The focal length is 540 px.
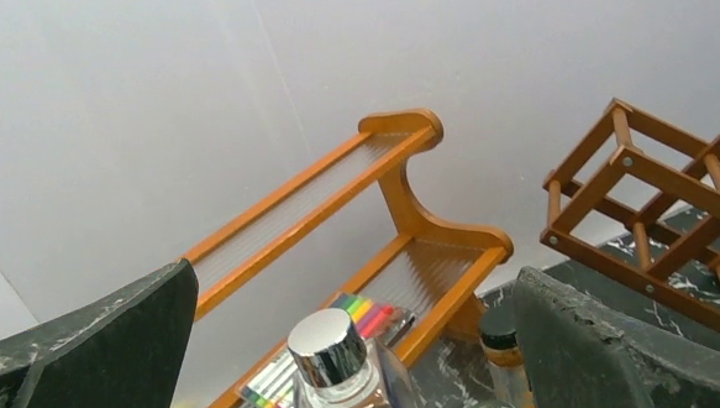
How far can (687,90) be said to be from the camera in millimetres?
714

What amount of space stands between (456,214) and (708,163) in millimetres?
300

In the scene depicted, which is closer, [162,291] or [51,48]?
[162,291]

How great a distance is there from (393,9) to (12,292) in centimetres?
58.1

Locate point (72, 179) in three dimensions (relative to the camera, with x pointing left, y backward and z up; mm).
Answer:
(342, -631, 29)

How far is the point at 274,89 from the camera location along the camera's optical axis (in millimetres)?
640

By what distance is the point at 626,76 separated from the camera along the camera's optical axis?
69.6cm

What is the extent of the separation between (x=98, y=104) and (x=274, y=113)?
201 mm

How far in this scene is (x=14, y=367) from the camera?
0.257 feet

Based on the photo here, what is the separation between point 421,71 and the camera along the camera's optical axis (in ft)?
2.163

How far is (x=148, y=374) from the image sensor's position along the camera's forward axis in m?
0.119

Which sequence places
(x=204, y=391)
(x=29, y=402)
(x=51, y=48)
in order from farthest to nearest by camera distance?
(x=204, y=391) > (x=51, y=48) > (x=29, y=402)

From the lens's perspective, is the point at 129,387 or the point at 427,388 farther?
the point at 427,388

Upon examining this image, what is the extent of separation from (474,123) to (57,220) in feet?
1.745

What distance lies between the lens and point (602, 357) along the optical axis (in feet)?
0.304

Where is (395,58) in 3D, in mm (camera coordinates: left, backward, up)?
(-44, -650, 175)

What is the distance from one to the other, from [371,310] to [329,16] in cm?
34.3

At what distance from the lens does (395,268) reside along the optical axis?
584mm

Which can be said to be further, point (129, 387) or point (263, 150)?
point (263, 150)

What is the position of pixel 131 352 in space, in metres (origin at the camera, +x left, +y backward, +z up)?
(0.048, -0.111, -0.031)

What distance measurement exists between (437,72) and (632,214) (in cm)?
28.2

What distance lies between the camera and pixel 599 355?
94mm

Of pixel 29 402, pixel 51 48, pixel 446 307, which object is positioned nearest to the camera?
pixel 29 402
